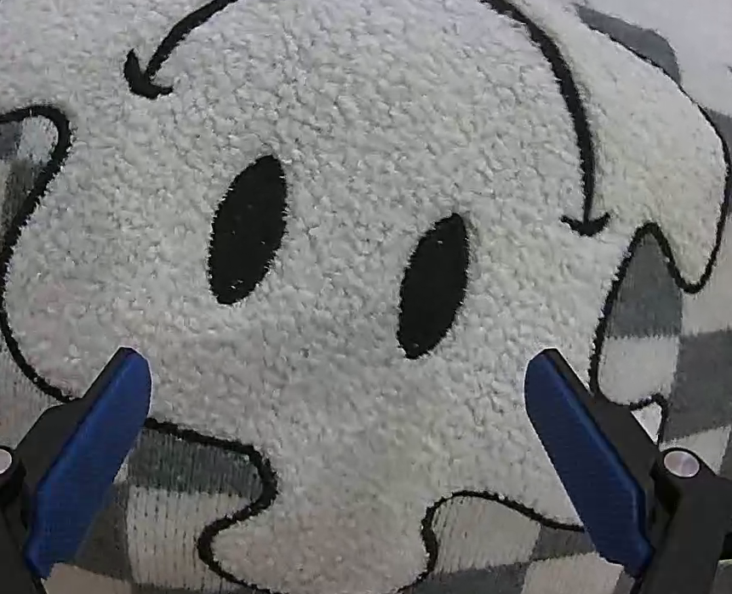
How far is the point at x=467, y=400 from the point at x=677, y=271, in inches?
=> Between the point at x=467, y=400 and the point at x=677, y=271, the distance is 3.9 inches.
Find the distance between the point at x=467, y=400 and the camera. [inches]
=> The estimated depth of the point at x=467, y=400 from the camera is 6.3 inches.
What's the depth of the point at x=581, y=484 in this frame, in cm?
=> The range from the camera to the point at x=581, y=484 is 9.0 centimetres.
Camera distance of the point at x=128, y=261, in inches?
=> The camera is separated from the point at x=128, y=261 by 5.5 inches.
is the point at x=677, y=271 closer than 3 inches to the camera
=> no
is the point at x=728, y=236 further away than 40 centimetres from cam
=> no
